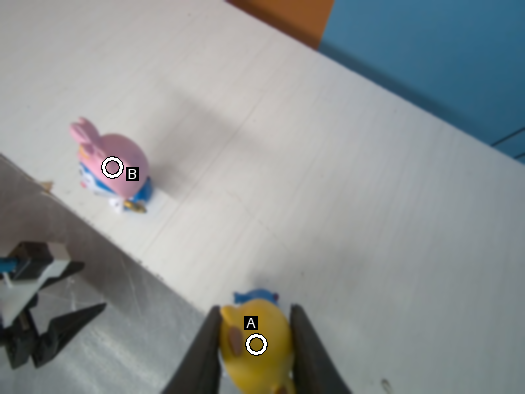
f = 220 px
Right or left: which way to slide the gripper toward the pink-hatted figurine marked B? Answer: left
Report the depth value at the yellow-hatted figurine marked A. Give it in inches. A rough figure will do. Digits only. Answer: 3
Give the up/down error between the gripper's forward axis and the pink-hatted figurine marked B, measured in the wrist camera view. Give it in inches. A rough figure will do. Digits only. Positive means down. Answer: -2
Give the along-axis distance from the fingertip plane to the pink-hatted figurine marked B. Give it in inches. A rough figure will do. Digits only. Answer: 1
